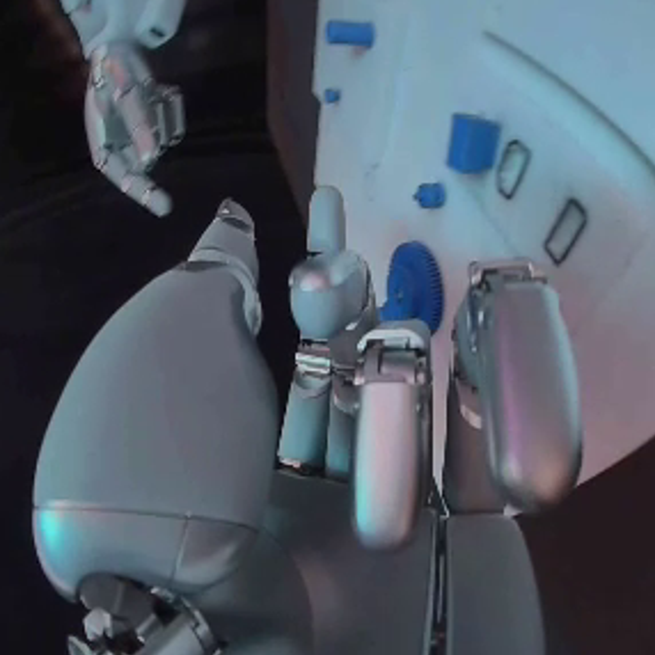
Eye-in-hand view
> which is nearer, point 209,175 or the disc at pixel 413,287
disc at pixel 413,287
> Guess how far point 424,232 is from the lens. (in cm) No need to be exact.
22
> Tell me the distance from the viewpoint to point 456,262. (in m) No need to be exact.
0.20
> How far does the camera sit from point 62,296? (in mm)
656
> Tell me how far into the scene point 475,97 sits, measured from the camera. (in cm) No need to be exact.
14
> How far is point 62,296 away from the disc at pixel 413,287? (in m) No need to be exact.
0.90
